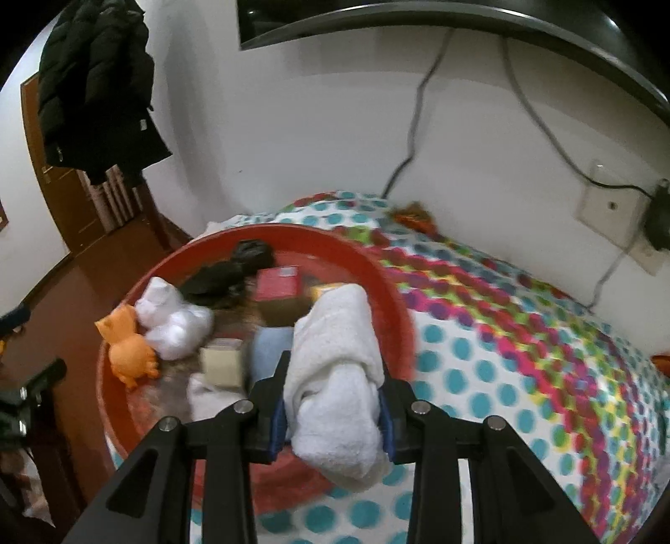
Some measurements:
camera depth of the spot at (357, 483) (inches) = 2.9
the spot at (138, 408) distance from viewpoint (inches) = 7.3
camera range to the spot at (329, 387) (inches) = 3.2
